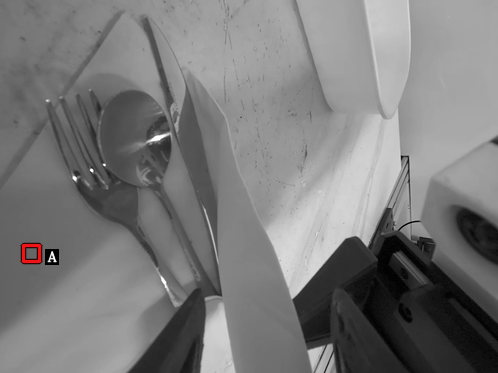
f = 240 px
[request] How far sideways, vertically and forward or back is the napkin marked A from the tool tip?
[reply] 95 millimetres to the left, 17 millimetres up, 10 millimetres forward
